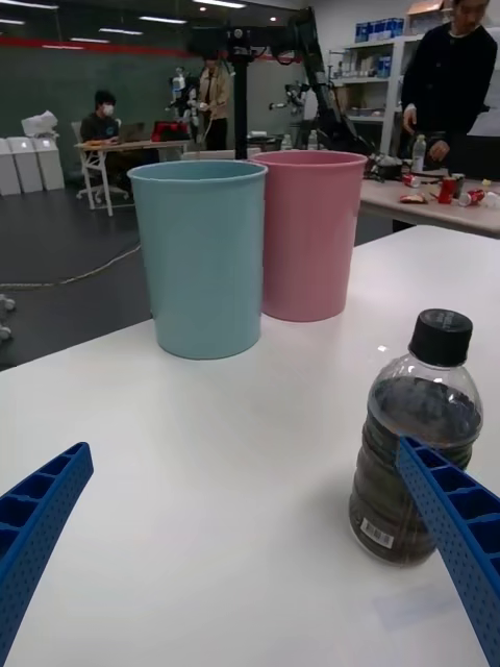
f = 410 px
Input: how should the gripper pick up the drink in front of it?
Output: Close around the sides of the body gently enough not to crush the thin plastic, and keep it upright.
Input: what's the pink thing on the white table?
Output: A round, open-topped bin
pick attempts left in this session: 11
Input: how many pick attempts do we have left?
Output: 11 attempts
Input: Check whether the distance from the camera to the pink bin at column 308, row 235 exceeds 1.2 m. (yes/no)
Output: No.
Input: depth of the light blue bin at column 201, row 262
(in m) Leave out the unit.
Output: 0.463
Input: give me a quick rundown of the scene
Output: A gripper with two blue fingers is over a white table holding a dark-capped bottle and two open-topped bins, one light blue and one pink. Behind it is a lab-like room with robot arms, shelves and a cluttered table. A few people are in the background, one of them seated at a desk.
Input: Find the distance between the spot at pixel column 249, row 405 and the camera. (in m) Leave out the unit.
Output: 0.452
Input: The light blue bin at column 201, row 262 from the pink bin at column 308, row 235, distance? (in m) Leave out the unit.
Output: 0.165
